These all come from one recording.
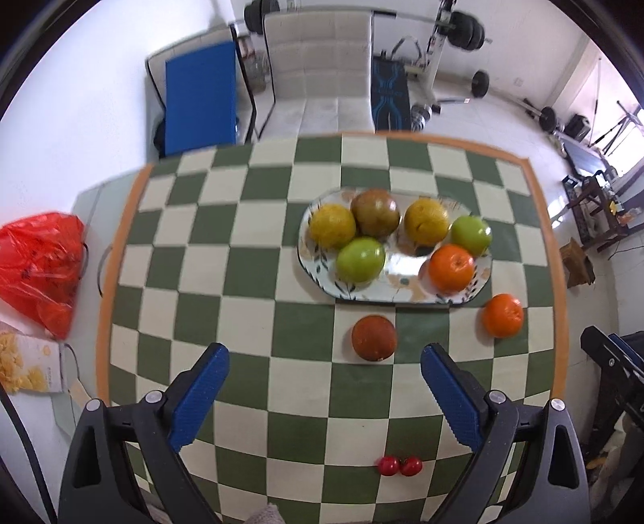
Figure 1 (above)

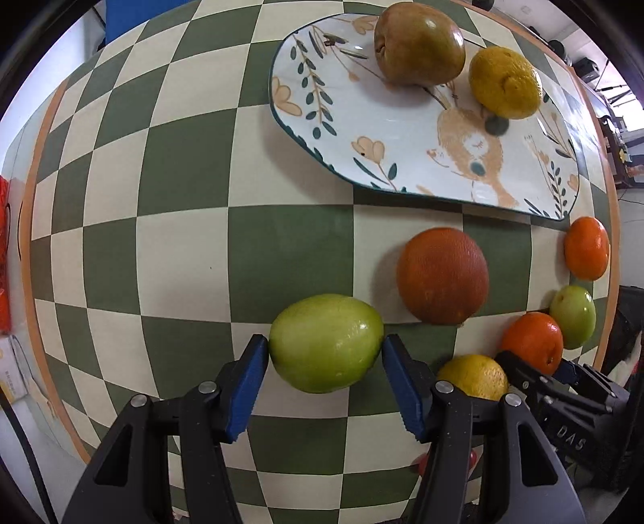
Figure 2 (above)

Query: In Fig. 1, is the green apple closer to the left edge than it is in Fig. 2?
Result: no
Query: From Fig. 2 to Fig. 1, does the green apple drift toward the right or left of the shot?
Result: right
